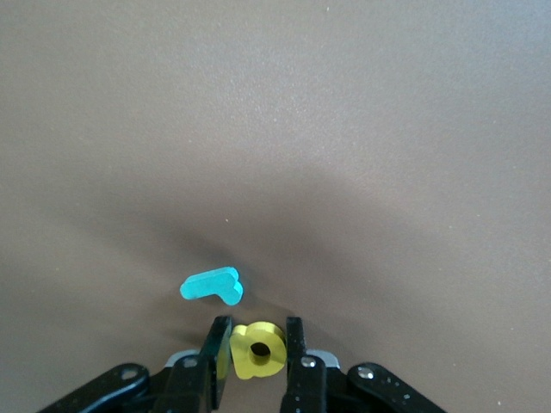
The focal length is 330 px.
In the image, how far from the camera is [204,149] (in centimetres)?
14.7

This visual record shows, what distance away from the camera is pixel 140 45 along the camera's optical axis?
140 millimetres

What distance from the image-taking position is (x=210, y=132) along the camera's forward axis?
145 mm

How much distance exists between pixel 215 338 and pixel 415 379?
4.02 inches

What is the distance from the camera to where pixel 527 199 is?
0.150 meters

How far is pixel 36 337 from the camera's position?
0.525 ft

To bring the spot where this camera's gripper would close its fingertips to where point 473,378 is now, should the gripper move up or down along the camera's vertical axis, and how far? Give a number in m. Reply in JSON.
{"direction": "down", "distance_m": 0.021}

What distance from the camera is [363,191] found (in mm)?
150

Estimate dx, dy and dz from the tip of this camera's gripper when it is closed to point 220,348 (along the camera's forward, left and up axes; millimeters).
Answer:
(-28, 13, 5)

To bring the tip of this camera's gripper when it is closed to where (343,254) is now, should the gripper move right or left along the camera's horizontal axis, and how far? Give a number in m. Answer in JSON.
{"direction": "right", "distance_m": 0.041}

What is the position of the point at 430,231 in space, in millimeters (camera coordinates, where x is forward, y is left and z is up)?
(153, -70, -10)

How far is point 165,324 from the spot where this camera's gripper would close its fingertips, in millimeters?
44

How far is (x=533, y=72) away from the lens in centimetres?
14.2

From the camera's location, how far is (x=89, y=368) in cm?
16.3

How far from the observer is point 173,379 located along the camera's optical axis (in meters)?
0.106

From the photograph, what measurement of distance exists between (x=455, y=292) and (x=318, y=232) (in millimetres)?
72

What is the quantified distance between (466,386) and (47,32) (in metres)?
0.252

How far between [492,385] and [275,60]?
18.7 cm

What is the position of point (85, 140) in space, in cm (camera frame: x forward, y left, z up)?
(14.6, 8.5, 3.1)

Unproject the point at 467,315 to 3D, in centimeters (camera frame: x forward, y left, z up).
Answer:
(15.9, -9.1, -5.1)

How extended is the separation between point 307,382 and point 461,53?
0.470ft

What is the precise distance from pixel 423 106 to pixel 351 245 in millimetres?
69
